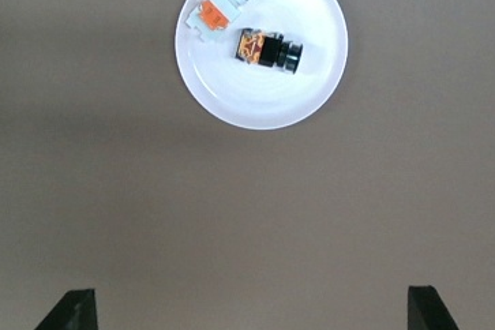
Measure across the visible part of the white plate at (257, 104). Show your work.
Physical span ~ 18.5 cm
Opposite edges: (175, 43), (348, 43)
Span in the image = 348 - 175 = 173 px
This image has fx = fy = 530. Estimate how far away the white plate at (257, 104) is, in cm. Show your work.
Depth = focal length * physical span / span in the image = 530 * 18.5 / 173 = 56.7 cm
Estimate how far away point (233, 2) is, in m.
0.543
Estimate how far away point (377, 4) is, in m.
0.574
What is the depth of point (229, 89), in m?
0.585
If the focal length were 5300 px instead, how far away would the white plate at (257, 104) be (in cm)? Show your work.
Depth = focal length * physical span / span in the image = 5300 * 18.5 / 173 = 566.8 cm
